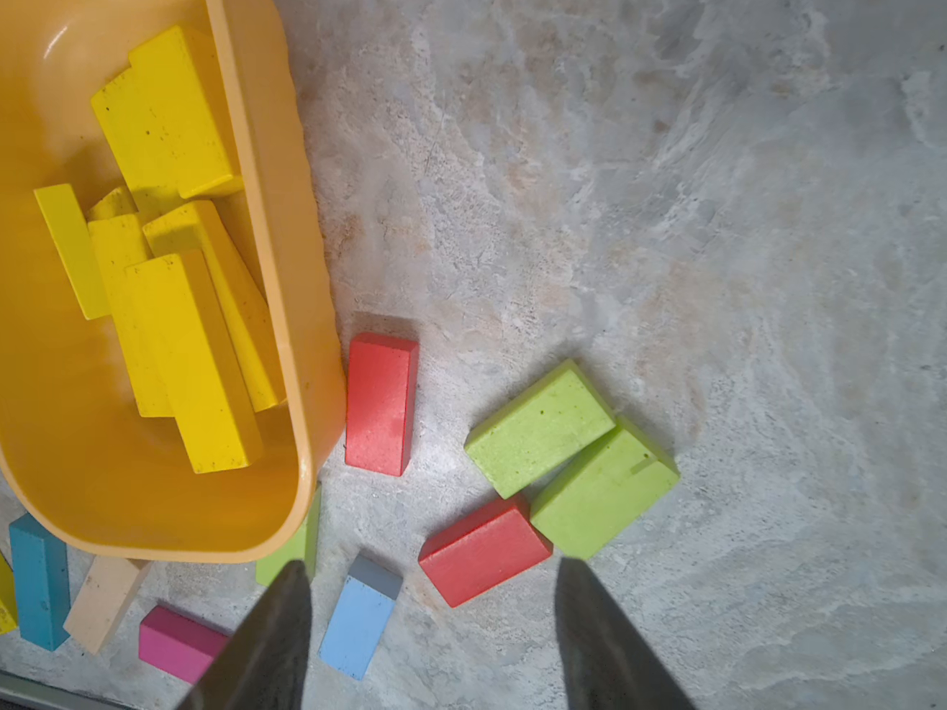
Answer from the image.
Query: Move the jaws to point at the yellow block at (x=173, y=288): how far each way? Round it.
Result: I'd say 0.11 metres to the left and 0.00 metres up.
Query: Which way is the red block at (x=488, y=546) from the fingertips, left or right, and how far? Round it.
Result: Approximately 0.02 metres to the right.
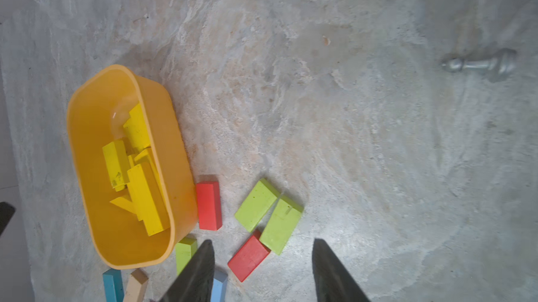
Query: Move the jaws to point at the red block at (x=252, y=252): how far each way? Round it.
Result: I'd say 0.02 metres to the left and 0.16 metres down.
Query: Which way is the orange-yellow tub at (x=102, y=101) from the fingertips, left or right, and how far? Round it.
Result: Approximately 0.26 metres to the left.
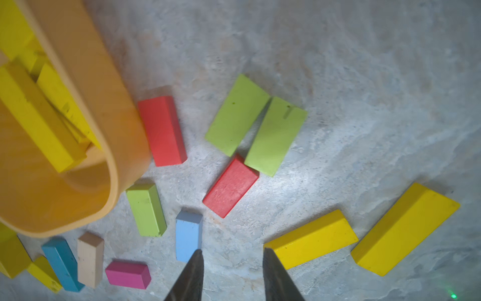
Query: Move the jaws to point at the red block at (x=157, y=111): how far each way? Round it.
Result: I'd say 0.07 metres to the left and 0.05 metres up.
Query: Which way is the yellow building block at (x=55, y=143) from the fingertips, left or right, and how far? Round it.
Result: Approximately 0.17 metres to the left.
